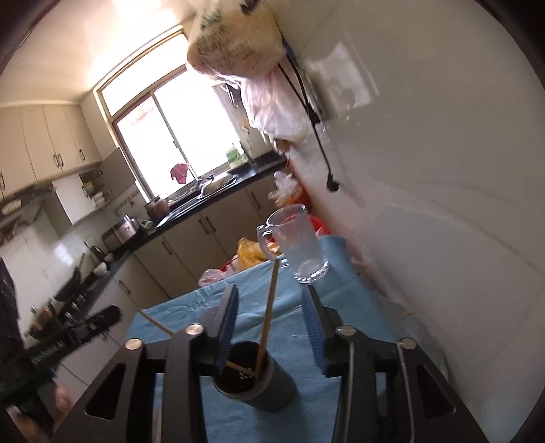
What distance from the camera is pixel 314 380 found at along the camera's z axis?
24.7cm

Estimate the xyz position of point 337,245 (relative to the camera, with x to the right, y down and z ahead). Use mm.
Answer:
(179, 25, 523)

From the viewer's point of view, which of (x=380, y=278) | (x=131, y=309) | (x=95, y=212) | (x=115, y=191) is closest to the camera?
(x=380, y=278)

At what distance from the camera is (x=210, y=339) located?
0.073 metres

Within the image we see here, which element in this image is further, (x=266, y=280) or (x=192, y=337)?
(x=266, y=280)

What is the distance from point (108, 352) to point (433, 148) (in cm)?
154.8

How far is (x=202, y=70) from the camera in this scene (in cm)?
37.7

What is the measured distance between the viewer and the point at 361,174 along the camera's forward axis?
0.408m

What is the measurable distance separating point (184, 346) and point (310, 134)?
56.5cm

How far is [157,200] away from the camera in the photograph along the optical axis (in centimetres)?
171.1

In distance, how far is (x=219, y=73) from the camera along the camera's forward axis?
0.375 meters

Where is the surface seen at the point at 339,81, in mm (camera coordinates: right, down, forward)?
(124, -270, 279)

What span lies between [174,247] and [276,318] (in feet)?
4.472

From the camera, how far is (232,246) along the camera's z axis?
5.138 feet

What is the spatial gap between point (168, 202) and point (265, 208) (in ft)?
3.724

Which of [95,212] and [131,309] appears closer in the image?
[131,309]

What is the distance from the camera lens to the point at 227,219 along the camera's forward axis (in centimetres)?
147.6
